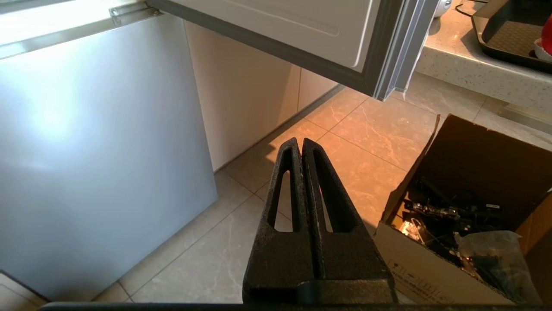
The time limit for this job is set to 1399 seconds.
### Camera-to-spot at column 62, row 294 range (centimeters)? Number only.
81.0

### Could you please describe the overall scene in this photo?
The view looks down past a black gripper toward a tiled floor in what appears to be a kitchen. A large silvery-grey door panel stands on the left, with another open panel at the top. On the right there are an open box of assorted items and a speckled countertop holding a dark tray.

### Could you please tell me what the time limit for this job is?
The time limit for this job is 1399 seconds.

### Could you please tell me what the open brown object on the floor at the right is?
A cardboard box.

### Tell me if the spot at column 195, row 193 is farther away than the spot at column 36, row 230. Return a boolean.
true

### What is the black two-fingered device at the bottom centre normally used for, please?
Gripping and picking up objects.

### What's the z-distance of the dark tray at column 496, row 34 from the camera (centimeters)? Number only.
43.3

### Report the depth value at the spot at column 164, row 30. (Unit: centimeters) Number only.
66.6

